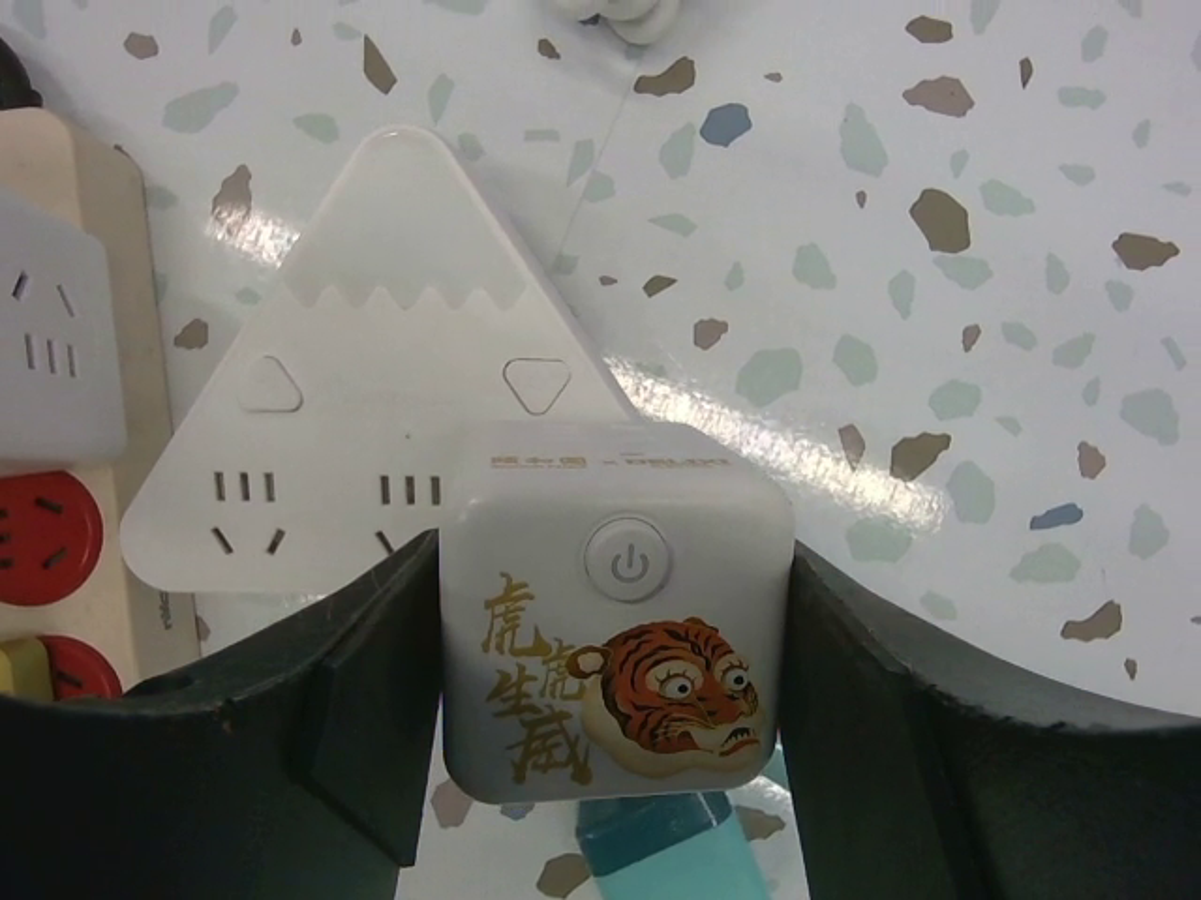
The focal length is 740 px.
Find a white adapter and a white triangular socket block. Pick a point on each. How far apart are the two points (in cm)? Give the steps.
White adapter: at (614, 554), depth ≈ 11.2 cm
White triangular socket block: at (410, 327), depth ≈ 17.6 cm
Gap in the image plane ≈ 6.7 cm
Depth gap = 17.6 - 11.2 = 6.4 cm
Total distance = √(gap in the image plane² + depth gap²) = √(6.7² + 6.4²) = 9.3 cm
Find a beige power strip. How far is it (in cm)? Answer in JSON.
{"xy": [57, 167], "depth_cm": 19.0}
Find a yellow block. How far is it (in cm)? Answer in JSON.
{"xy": [23, 657], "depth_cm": 17.6}
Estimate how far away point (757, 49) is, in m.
0.221
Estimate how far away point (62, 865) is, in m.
0.050
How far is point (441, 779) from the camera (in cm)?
21.7
